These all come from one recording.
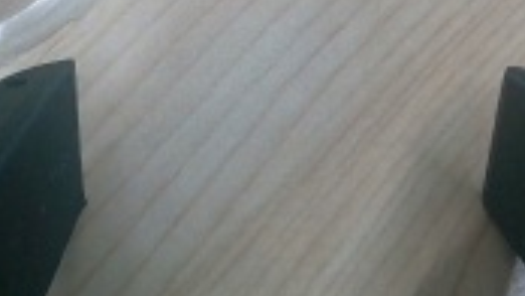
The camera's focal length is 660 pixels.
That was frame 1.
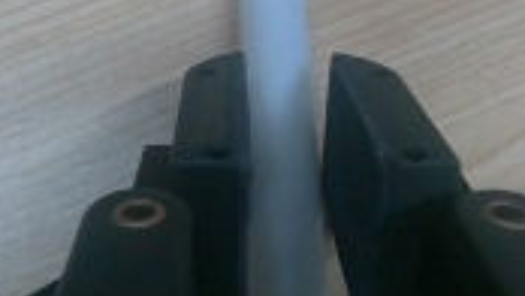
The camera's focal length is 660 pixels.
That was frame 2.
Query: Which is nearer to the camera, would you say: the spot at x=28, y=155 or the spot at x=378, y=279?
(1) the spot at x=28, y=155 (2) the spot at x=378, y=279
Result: 2
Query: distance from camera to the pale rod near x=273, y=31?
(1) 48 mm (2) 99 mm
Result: 2
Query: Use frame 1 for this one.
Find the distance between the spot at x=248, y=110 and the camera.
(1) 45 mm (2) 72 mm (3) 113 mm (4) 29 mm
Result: 3
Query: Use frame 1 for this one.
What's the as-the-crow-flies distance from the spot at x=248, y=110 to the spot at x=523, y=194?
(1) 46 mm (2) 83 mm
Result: 1
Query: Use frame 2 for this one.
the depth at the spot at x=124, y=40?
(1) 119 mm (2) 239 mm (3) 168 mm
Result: 1
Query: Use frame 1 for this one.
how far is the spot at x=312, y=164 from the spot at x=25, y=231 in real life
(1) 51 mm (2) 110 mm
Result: 1
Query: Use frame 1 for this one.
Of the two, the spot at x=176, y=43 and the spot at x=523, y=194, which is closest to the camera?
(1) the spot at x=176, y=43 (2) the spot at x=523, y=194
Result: 2
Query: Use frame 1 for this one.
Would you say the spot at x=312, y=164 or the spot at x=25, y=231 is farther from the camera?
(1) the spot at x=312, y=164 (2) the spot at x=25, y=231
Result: 1
